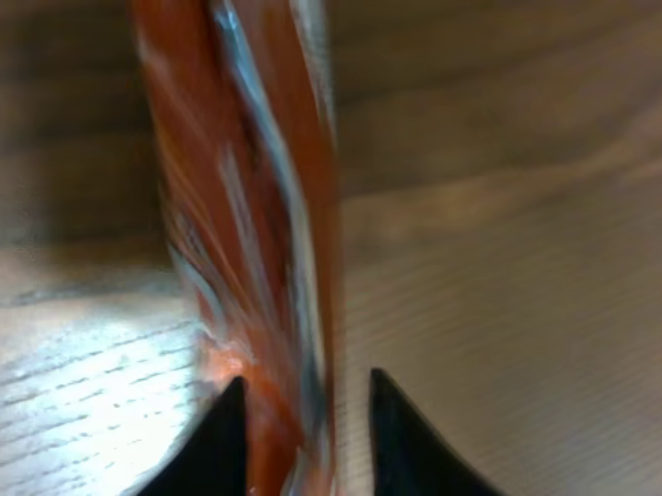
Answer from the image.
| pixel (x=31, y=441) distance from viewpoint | 11.4cm |
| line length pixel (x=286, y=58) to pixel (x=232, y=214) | 4.1cm |
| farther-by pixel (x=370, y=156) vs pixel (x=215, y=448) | 7.0cm |
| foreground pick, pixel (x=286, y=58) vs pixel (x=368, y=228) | pixel (x=286, y=58) |
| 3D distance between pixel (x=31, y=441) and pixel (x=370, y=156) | 12.4cm |
